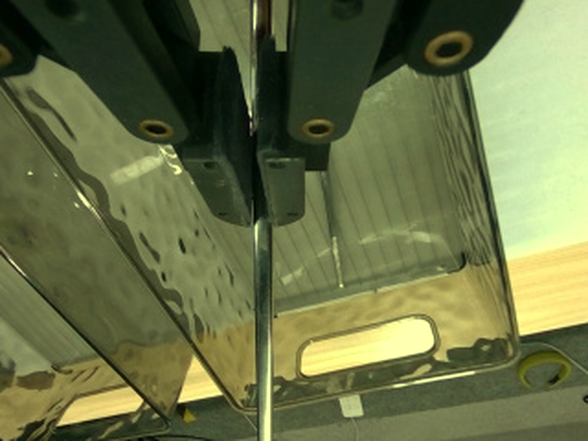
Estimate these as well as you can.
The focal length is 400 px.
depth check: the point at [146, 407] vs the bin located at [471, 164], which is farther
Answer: point at [146, 407]
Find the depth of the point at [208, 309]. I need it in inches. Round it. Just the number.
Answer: 9
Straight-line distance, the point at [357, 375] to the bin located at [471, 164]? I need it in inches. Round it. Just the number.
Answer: 5
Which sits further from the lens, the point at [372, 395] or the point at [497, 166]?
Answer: point at [372, 395]
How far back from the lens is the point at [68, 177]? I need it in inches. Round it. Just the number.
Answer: 6
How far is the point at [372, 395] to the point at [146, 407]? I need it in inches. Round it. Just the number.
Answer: 50
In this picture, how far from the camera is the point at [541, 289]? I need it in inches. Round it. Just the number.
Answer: 11
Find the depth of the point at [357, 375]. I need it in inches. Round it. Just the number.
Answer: 9
